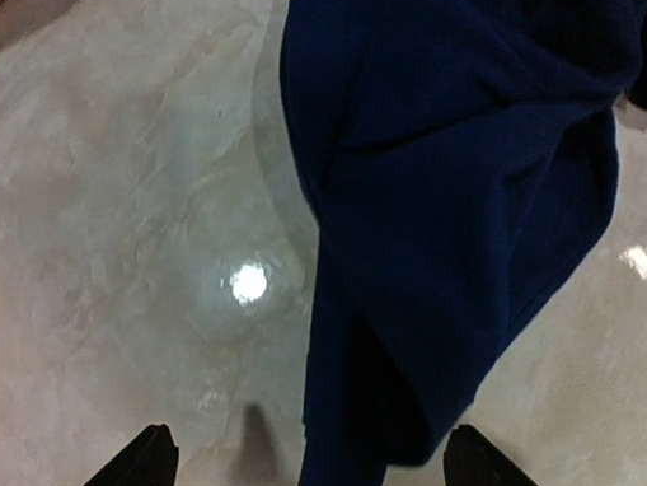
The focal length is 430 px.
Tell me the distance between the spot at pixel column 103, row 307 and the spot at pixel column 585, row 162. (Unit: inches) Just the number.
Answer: 8.8
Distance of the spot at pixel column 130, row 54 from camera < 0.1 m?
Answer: No
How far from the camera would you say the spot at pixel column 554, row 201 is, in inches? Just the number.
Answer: 6.7
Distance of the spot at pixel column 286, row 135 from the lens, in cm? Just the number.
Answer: 17.8
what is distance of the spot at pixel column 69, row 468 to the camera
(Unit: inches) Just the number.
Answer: 5.9
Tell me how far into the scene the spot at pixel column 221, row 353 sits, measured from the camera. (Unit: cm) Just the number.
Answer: 16.2
